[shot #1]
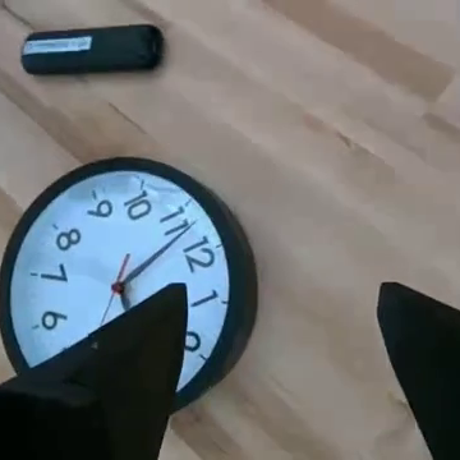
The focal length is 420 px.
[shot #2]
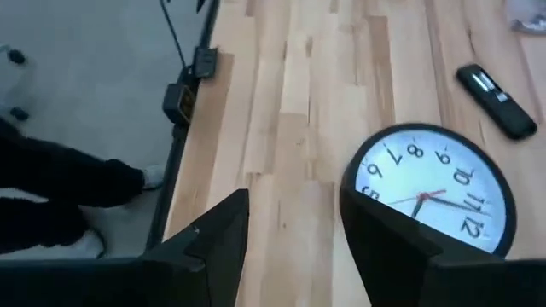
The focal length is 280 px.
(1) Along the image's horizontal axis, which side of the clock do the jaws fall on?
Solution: Left.
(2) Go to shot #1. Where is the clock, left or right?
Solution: Left.
